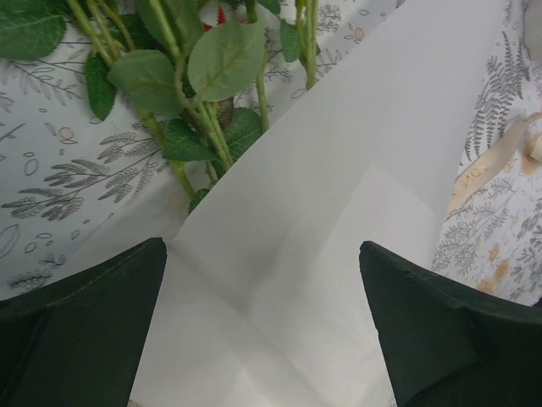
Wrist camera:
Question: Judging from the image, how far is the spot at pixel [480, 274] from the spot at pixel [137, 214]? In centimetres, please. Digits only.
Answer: 38.3

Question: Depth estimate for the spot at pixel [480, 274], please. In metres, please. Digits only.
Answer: 0.381

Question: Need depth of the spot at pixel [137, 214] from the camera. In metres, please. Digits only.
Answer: 0.192

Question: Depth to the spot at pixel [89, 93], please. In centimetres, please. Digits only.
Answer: 15.7

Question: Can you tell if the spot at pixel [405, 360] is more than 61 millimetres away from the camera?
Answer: Yep.

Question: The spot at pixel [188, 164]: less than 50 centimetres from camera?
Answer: Yep.

